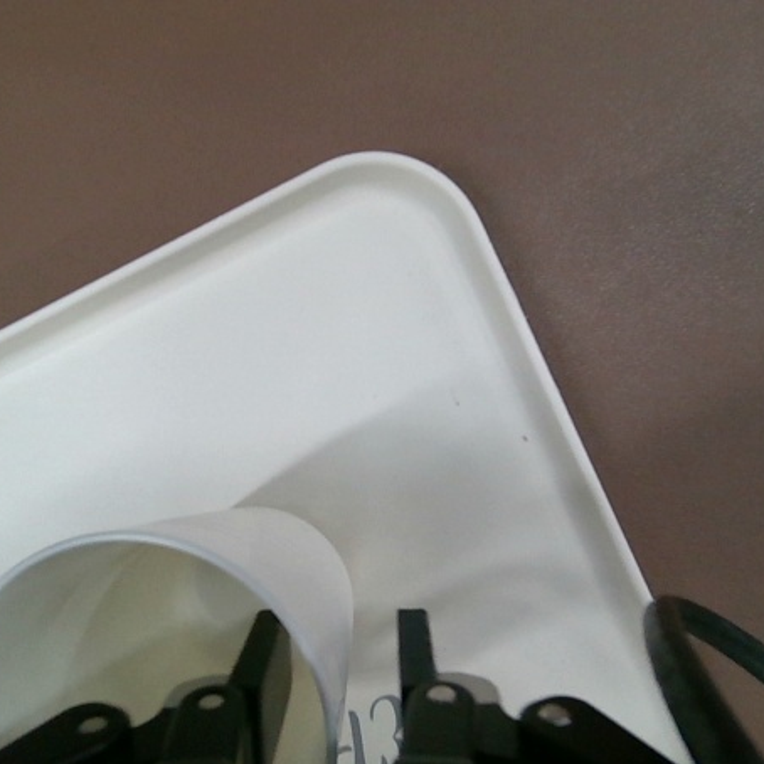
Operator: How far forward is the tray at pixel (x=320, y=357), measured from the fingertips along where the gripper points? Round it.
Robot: 4 centimetres
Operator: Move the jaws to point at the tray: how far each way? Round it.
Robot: 1 centimetre left, then 7 centimetres up
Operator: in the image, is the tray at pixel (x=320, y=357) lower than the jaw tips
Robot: no
